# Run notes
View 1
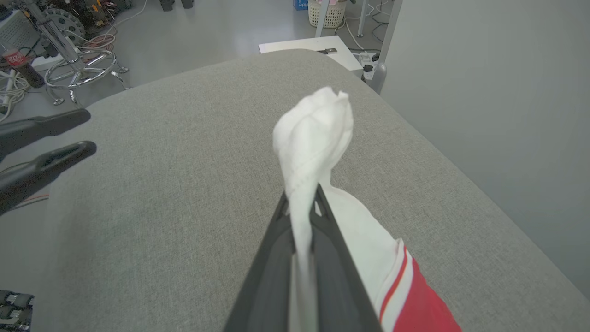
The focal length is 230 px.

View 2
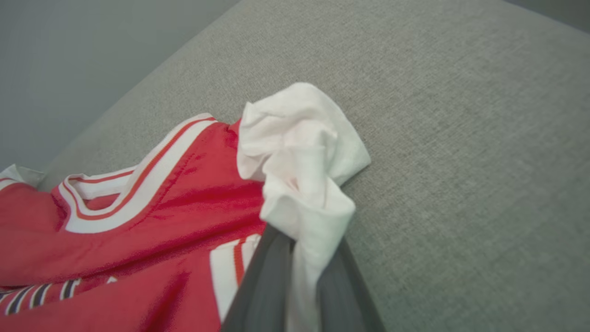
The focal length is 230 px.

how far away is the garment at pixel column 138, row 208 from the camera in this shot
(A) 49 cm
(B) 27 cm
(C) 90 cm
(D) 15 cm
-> D
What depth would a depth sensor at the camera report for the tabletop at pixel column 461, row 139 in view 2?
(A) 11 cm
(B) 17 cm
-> A
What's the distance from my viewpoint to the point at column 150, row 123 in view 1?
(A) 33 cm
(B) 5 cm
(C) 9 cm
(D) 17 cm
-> A
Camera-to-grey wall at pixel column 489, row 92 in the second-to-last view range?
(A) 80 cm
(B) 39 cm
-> B
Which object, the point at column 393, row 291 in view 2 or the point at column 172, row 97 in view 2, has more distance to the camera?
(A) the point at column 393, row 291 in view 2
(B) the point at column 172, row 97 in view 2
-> B
